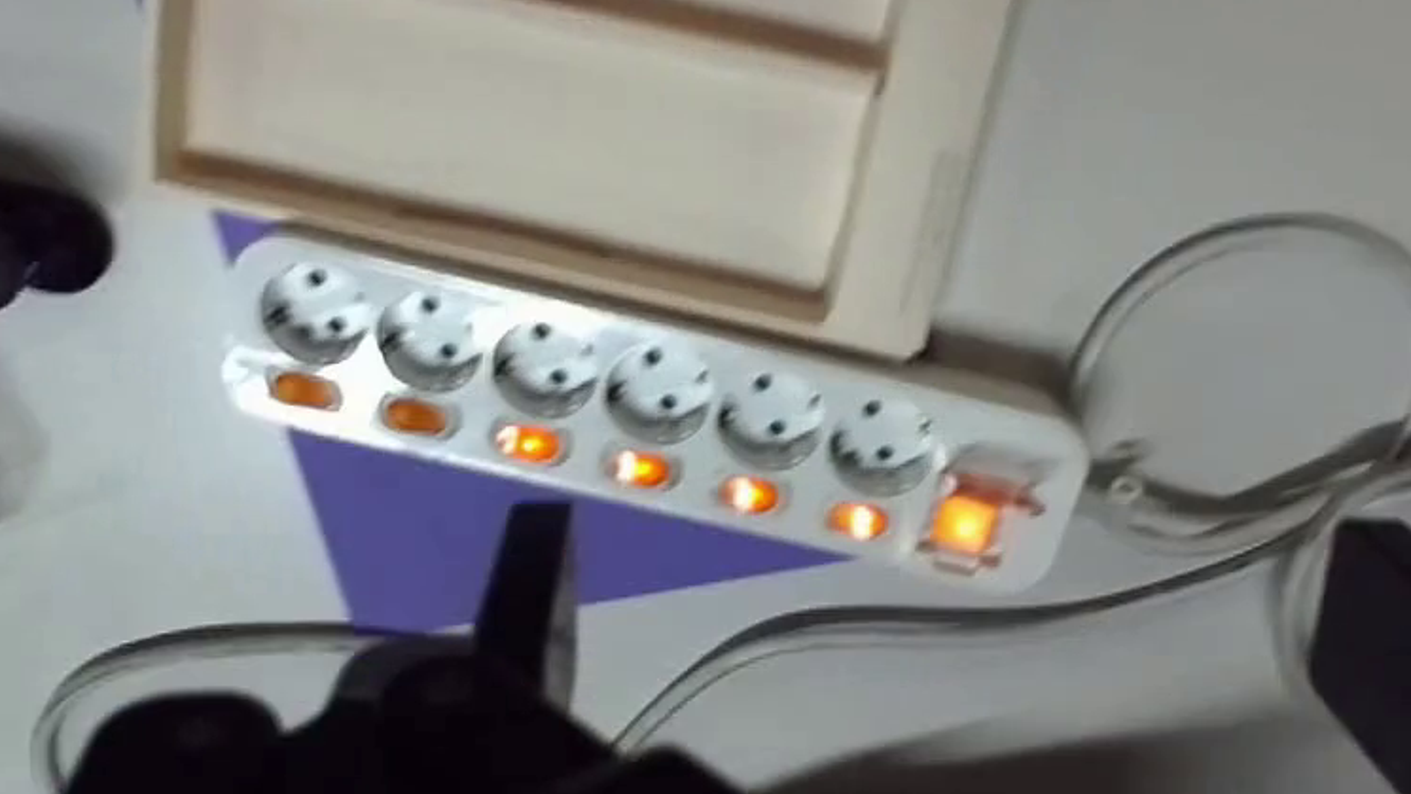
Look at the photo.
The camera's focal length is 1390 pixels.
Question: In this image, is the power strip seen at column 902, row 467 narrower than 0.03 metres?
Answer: No

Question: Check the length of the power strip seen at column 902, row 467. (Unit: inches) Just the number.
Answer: 12.4

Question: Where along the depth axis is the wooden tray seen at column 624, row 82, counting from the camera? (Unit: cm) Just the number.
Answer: 49.8

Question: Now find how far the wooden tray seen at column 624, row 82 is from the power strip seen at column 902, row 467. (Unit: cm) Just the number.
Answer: 17.6

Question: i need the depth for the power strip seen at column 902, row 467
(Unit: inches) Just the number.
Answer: 20.6

